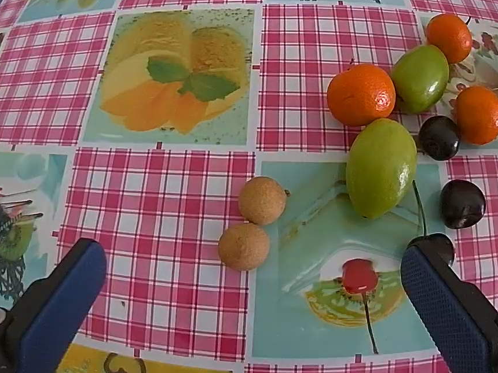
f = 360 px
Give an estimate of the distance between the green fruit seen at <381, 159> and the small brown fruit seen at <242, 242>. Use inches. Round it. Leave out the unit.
3

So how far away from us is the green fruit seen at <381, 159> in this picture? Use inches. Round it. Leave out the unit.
7

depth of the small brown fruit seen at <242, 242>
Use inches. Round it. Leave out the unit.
7

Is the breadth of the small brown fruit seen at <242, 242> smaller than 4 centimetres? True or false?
true

